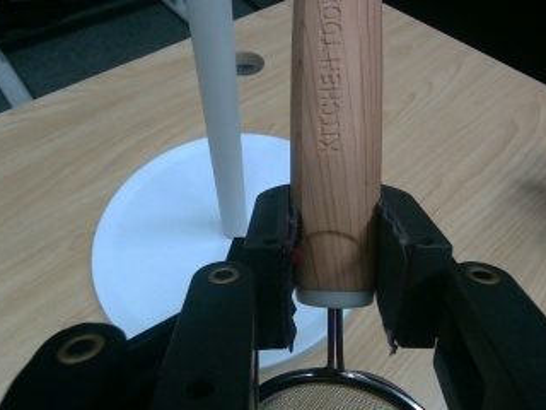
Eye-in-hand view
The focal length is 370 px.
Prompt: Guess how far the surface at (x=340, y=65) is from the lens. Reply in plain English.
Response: I'd estimate 3.6 inches.

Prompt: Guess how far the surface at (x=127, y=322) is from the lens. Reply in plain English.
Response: I'd estimate 9.8 inches.

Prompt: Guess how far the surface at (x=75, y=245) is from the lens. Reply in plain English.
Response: I'd estimate 11.5 inches.

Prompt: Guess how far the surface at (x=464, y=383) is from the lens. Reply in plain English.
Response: I'd estimate 2.6 inches.

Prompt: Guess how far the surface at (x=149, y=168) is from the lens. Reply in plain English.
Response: I'd estimate 12.7 inches.

